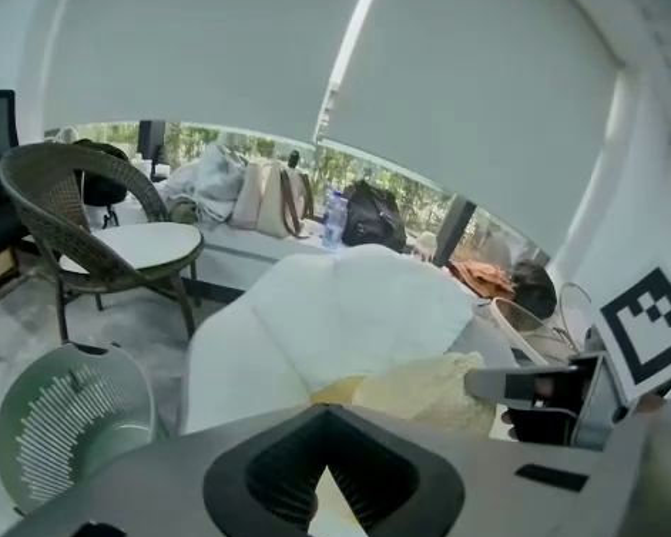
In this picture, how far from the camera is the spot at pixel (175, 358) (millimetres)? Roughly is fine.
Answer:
603 millimetres
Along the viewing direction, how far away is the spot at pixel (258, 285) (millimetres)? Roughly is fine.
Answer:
471 millimetres
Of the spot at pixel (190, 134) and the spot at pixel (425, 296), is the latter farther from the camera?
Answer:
No
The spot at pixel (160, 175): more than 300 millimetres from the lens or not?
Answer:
Yes
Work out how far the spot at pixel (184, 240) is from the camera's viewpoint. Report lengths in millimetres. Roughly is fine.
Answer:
520 millimetres
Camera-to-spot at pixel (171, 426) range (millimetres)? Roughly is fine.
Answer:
403 millimetres
